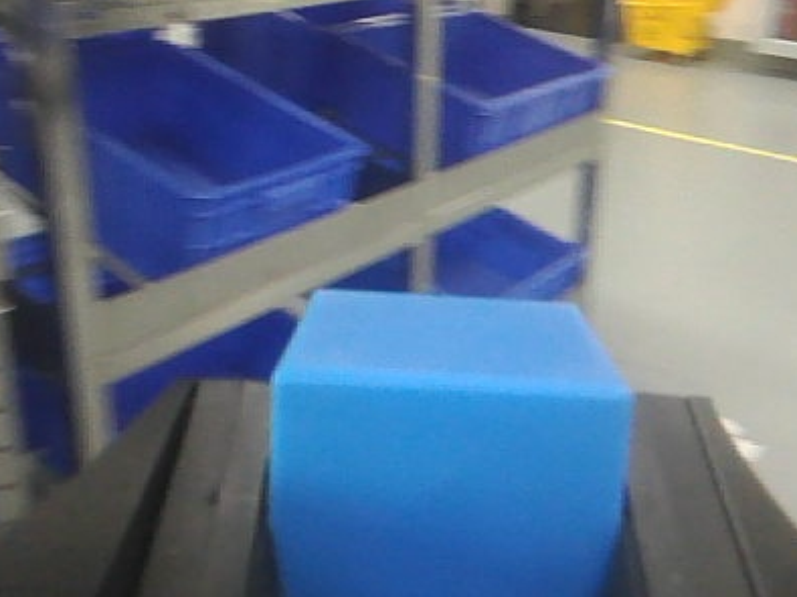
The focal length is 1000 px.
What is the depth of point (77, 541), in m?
0.081
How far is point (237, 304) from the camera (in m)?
1.290
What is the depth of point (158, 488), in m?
0.092
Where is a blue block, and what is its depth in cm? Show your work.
Location: (452, 543)
Endpoints: (270, 495), (624, 510)
Apparent span = sqrt((624 - 270)**2 + (510 - 495)**2) = 354 px
Actual span ~ 3.3 cm
Distance = focal length * actual span / apparent span = 1000 * 3.3 / 354 = 9.3 cm
